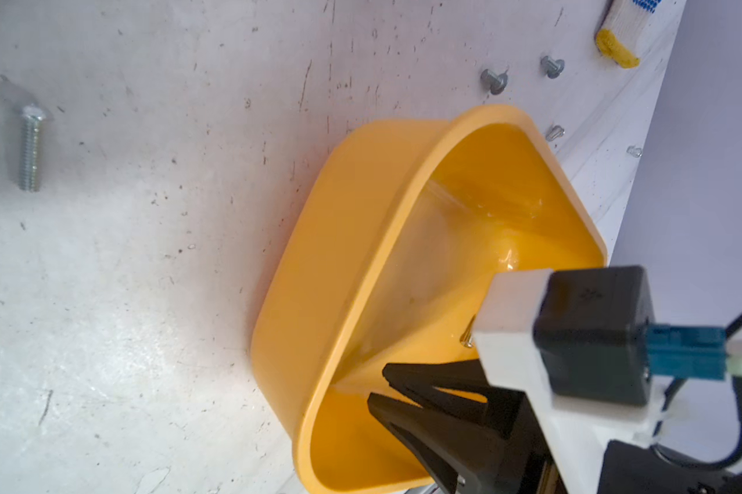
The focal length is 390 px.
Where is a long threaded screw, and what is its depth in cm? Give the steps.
Position in the image: (32, 115)
Opposite edges: (24, 190), (35, 105)
Size in pixels = sqrt((35 - 24)^2 + (190 - 105)^2) = 86 px
Real size: about 2.3 cm
Depth = focal length * real size / size in pixels = 390 * 2.3 / 86 = 10.4 cm
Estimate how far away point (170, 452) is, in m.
0.185
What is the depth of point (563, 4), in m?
0.268
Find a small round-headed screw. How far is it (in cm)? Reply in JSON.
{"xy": [497, 81], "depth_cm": 24.3}
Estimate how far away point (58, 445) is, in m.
0.152
